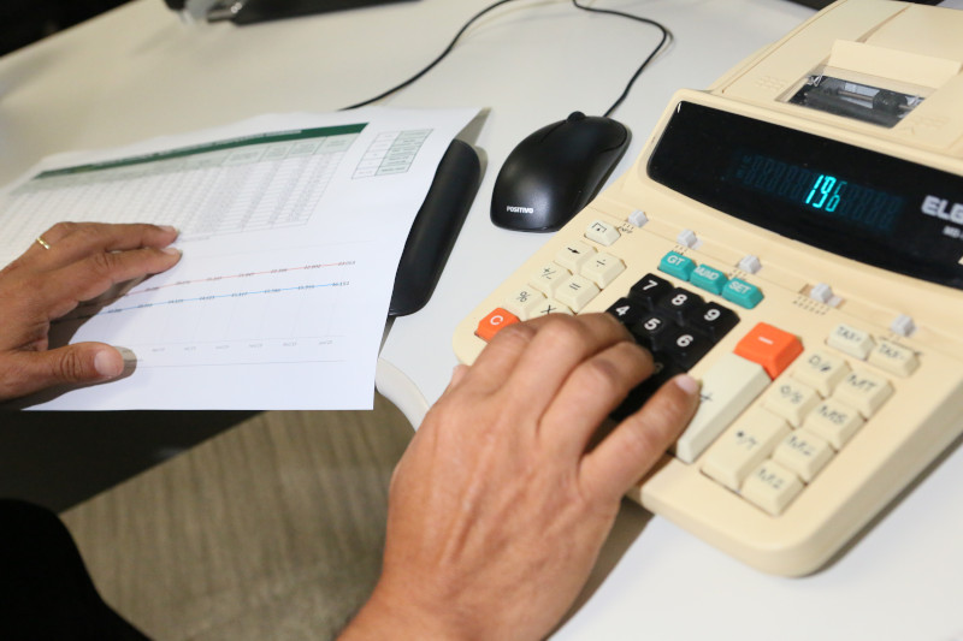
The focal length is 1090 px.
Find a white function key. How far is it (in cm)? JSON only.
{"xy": [720, 403], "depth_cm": 35.7}
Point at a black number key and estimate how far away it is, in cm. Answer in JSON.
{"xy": [712, 320], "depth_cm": 38.5}
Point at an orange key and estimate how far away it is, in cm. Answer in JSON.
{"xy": [769, 348], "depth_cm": 36.5}
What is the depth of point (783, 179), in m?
0.412
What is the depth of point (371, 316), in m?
0.471
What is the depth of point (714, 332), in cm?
38.2
